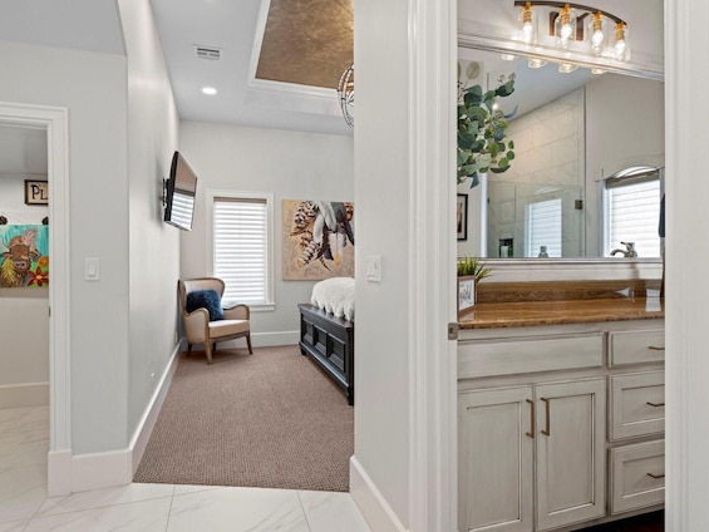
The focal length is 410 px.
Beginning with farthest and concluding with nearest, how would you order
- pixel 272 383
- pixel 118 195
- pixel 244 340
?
1. pixel 244 340
2. pixel 272 383
3. pixel 118 195

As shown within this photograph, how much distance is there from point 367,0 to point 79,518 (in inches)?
107

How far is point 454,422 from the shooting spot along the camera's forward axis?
4.63ft

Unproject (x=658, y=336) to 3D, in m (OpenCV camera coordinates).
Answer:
(1.27, 0.30, 1.77)

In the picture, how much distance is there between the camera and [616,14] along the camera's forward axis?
7.47ft

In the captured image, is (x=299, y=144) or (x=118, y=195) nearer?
(x=118, y=195)

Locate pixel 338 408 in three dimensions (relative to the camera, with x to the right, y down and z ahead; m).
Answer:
(-0.13, 1.14, 3.31)

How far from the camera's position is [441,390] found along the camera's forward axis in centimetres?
139

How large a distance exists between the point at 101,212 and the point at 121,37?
0.89 m

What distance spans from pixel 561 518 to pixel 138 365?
7.62 feet

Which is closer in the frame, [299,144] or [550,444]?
[550,444]

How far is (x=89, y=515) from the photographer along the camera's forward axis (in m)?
1.92

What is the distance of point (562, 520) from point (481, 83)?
2026 millimetres

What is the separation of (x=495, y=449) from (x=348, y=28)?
3294 mm

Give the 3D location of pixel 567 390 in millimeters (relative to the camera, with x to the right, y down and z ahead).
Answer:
(831, 487, 1646)

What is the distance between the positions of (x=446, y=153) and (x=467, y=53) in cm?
102

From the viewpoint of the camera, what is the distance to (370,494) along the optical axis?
72.4 inches

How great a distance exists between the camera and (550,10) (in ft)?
7.08

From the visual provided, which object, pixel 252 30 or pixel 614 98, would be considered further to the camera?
pixel 252 30

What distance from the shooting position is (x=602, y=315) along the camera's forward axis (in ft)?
5.56

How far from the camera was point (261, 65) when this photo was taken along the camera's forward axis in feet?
13.4

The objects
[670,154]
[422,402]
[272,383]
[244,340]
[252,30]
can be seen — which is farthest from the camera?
[244,340]

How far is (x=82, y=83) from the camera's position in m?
2.09
